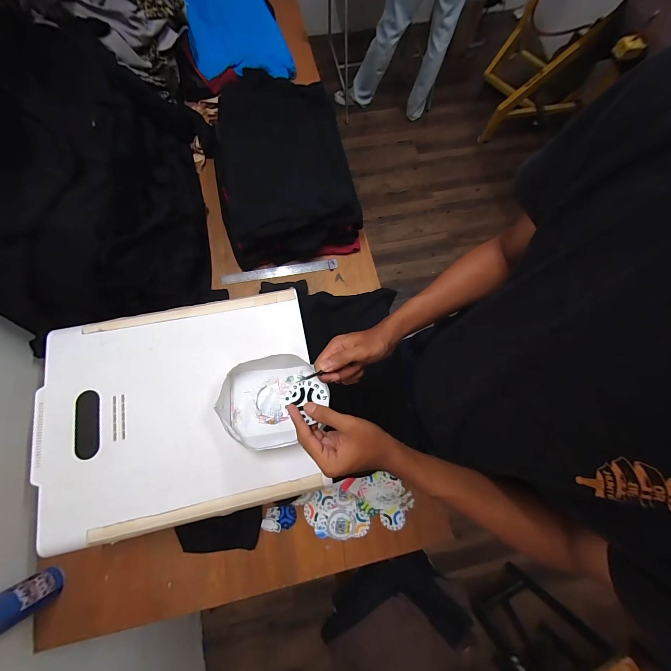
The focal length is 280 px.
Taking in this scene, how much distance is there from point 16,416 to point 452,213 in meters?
2.17

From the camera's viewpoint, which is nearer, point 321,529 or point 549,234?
point 549,234

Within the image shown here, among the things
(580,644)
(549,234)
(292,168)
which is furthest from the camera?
(580,644)

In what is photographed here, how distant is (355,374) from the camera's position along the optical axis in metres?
0.42

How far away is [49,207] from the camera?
0.50 meters

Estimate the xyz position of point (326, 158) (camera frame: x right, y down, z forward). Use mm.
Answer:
(-25, -482, 772)

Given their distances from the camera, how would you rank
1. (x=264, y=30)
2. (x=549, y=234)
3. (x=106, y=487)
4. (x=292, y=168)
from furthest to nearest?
(x=264, y=30), (x=292, y=168), (x=106, y=487), (x=549, y=234)

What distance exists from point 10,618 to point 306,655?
3.810 feet

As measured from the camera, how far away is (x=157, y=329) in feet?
1.89

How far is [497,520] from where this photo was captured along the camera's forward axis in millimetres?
332

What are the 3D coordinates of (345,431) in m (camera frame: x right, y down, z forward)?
(0.012, 0.119, 0.351)

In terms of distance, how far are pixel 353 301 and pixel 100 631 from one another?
90.7cm

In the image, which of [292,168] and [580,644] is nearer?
[292,168]

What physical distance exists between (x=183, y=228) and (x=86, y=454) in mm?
518

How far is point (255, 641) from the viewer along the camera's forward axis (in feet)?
4.04

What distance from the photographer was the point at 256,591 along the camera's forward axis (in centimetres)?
59.9

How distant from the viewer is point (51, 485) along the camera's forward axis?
1.641ft

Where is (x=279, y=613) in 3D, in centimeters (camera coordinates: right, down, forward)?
(-23.9, 119.0, 121.2)

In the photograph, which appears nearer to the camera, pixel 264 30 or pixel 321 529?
pixel 321 529

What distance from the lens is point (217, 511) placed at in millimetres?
504

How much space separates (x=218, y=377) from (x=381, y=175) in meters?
1.83

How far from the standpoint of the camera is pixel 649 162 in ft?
0.66

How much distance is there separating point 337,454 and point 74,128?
0.78 meters
